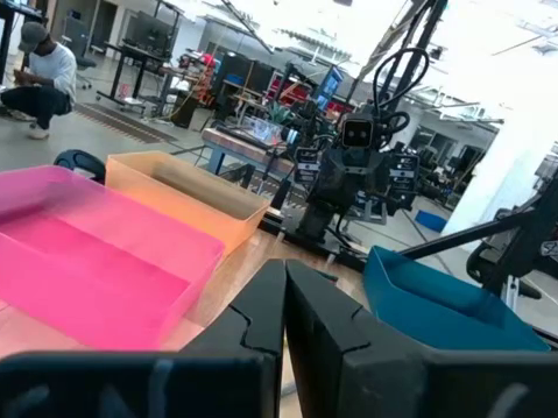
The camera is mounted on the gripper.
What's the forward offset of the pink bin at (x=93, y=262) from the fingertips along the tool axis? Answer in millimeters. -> 305
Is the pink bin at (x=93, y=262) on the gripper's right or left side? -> left
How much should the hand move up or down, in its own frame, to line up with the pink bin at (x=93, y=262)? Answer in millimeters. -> down: 153
